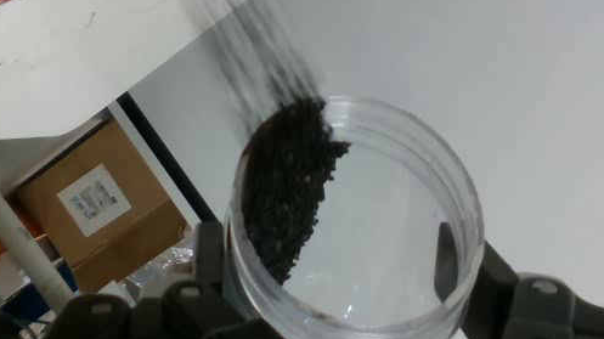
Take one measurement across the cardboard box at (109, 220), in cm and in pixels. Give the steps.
Physical size: about 23.4 cm
Opposite edges: (65, 157), (140, 265)
Size in the image = sqrt((140 - 65)^2 + (265 - 157)^2) = 131 px
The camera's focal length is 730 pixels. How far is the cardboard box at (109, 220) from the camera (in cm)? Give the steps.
Depth = focal length * physical size / size in the image = 730 * 23.4 / 131 = 130.4 cm
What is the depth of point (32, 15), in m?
0.419
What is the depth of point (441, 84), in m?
0.964
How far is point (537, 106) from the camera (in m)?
0.928
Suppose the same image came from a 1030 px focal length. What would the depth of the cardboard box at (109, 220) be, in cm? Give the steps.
Depth = focal length * physical size / size in the image = 1030 * 23.4 / 131 = 184.0 cm
